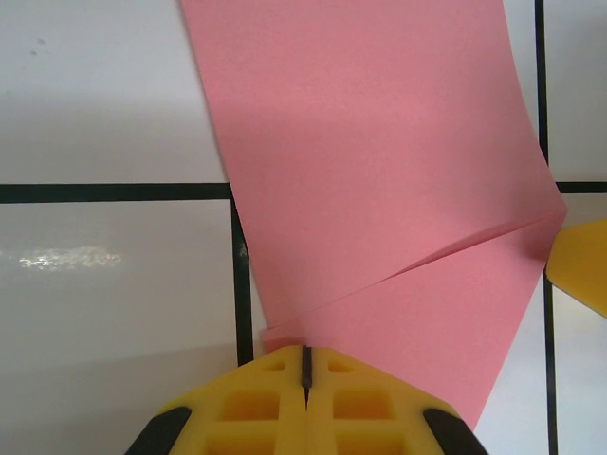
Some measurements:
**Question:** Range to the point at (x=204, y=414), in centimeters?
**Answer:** Approximately 6.3 cm.

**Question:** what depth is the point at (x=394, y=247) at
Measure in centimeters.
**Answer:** Approximately 10.5 cm.

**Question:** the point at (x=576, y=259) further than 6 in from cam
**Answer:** No

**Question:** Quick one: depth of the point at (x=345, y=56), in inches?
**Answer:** I'd say 4.0 in.

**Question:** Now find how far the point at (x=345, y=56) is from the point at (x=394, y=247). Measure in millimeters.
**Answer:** Straight line: 54 mm.

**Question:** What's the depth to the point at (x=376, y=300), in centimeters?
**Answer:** Around 10.3 cm.

